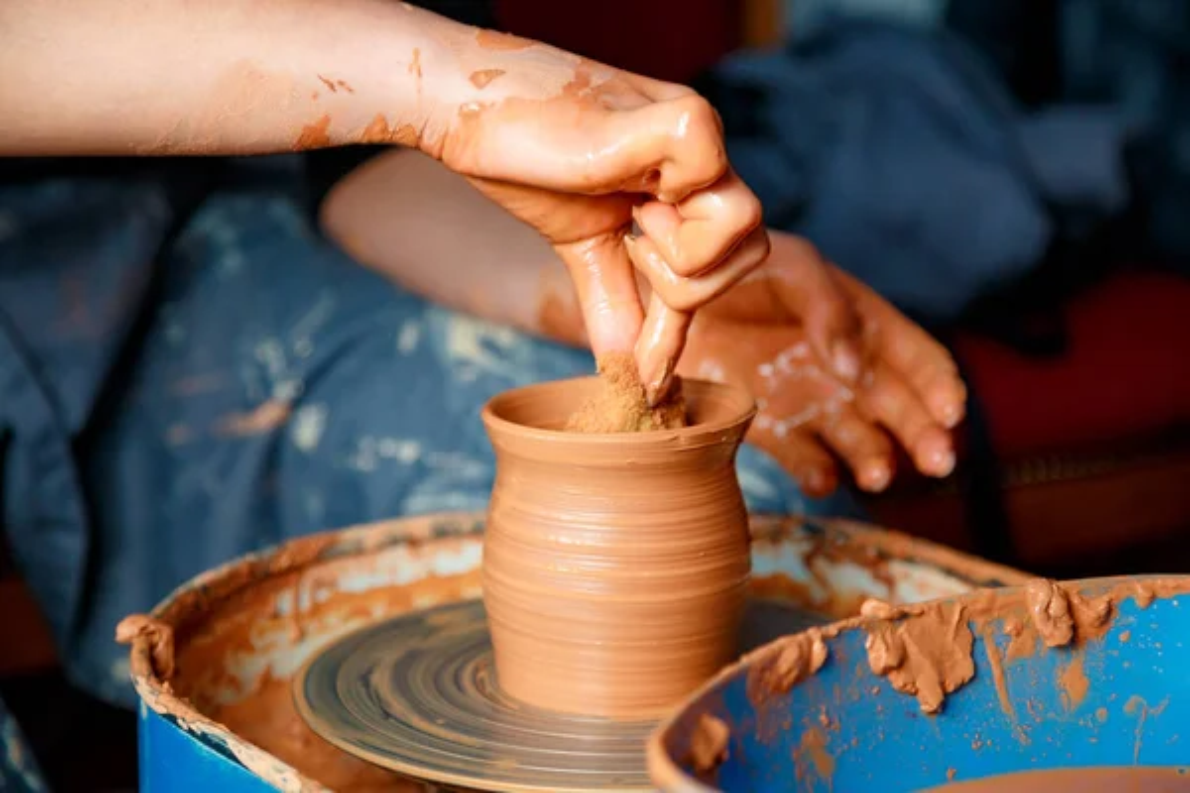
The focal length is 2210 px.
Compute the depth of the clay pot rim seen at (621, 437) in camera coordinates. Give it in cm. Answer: Approx. 74.7 centimeters
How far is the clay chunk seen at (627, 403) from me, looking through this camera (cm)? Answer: Approx. 76.9 centimeters
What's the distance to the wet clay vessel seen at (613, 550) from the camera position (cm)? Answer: Approx. 75.8 centimeters
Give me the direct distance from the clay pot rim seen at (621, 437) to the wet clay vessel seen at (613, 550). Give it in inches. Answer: Approx. 1.6 inches
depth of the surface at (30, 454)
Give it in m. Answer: Approx. 1.037 meters
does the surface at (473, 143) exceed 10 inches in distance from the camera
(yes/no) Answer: Yes
